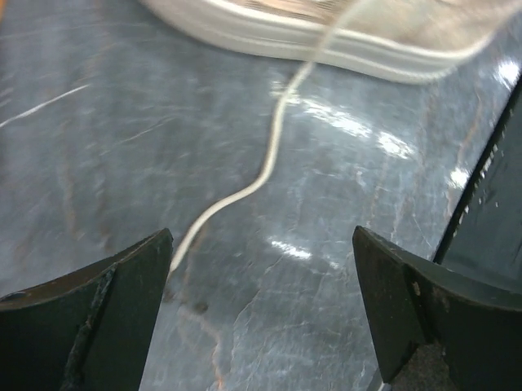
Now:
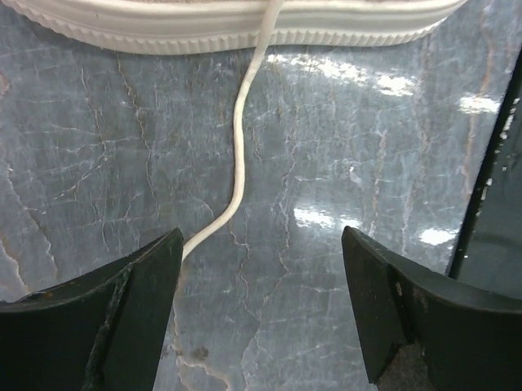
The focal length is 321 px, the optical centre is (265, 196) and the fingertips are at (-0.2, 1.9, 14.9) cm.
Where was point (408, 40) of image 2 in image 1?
[419, 81]
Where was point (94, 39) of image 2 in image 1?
[188, 26]
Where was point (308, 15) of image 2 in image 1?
[352, 44]
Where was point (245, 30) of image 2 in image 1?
[301, 44]
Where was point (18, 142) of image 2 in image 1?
[103, 90]
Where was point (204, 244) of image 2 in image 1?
[227, 209]
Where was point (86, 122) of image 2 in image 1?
[159, 88]
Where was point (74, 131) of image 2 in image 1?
[148, 93]
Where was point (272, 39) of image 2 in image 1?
[318, 57]
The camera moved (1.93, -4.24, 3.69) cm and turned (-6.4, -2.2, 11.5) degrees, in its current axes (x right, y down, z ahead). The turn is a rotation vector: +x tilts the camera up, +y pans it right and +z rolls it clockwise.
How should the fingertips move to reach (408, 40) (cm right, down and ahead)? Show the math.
In image 1: (419, 81)
Lens distortion: small
Without the rotation = (419, 81) rotated by (6.4, 2.2, -11.5) degrees = (411, 4)
Shift in y = 4 - 40 = -36 px
Pixels from centre = 4 - 196 = -192 px
Depth = (focal length * move down - pixels from centre * move ahead) / shift = (321 * (-4.24) - (-192) * 3.69) / (-36) = (-1361.04 - (-708.48)) / (-36) = -652.56 / (-36) = 18.1 cm
Right of the camera ~ 8.2 cm
Down from the camera ~ -9.0 cm
Offset = (right, down, depth) - fingertips = (8.2, -9.0, 18.1) - (-0.2, 1.9, 14.9) = (8.4, -10.9, 3.2) cm
Is that point where the fingertips would close? no
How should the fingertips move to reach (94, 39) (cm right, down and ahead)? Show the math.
In image 1: (188, 26)
Lens distortion: small
Without the rotation = (188, 26) rotated by (6.4, 2.2, -11.5) degrees = (159, -1)
Shift in x = 159 - 94 = 65 px
Pixels from centre = 159 - 265 = -106 px
Depth = (focal length * move right - pixels from centre * move ahead) / shift = (321 * 1.93 - (-106) * 3.69) / 65 = (619.53 - (-391.14)) / 65 = 1010.67 / 65 = 15.5 cm
Right of the camera ~ -8.4 cm
Down from the camera ~ -7.7 cm
Offset = (right, down, depth) - fingertips = (-8.4, -7.7, 15.5) - (-0.2, 1.9, 14.9) = (-8.2, -9.6, 0.6) cm
Is that point where the fingertips would close? no
